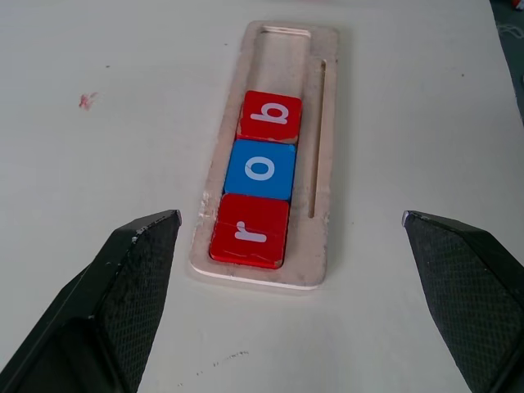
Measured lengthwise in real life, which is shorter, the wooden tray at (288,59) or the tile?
tile

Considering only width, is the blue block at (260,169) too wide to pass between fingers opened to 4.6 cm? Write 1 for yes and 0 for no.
0

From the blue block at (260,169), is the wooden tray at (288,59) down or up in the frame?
up

